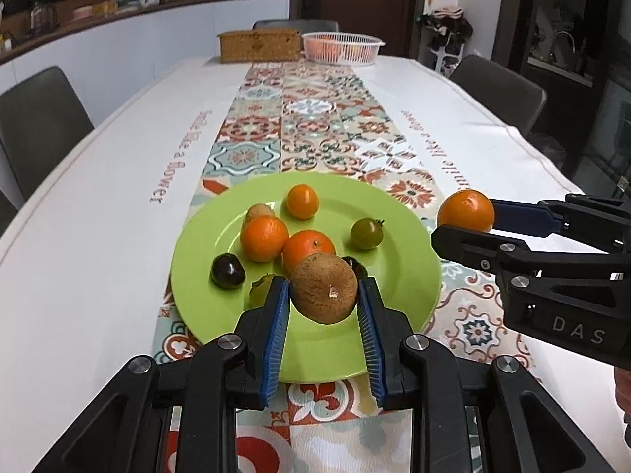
**With respect to the camera, is the green plate at [405, 283] moved farther or closer when it's brought to the patterned runner at [327, 110]?
Options: closer | farther**
farther

**Which way must the green plate at [405, 283] move to reach the wicker box at [260, 43], left or right?
Options: right | left**
left

**Vertically in the image, from the patterned runner at [327, 110] to the small orange kumquat-like fruit at [303, 200]: up or down?
Options: down | up**
down

**Taking the green tomato at [367, 234] as the starting point, is the white basket at [343, 46] up or down in the frame?
Options: down | up**
up

**From this view, does the green tomato at [367, 234] appear narrower than 18 millimeters?
Options: No | Yes**
No

**Is the small orange kumquat-like fruit at [303, 200] too wide to fit between gripper fingers opened all the way to 10 millimeters?
Options: Yes | No**
Yes

**Someone wants to drag the dark plum at [227, 272] to the green tomato at [367, 234]. Do they drag it right or left in the picture?
Options: left | right**
right

**If you start at the white basket at [343, 46] and move toward the dark plum at [227, 272] in the picture, do you go down or up?
Options: down | up**
down

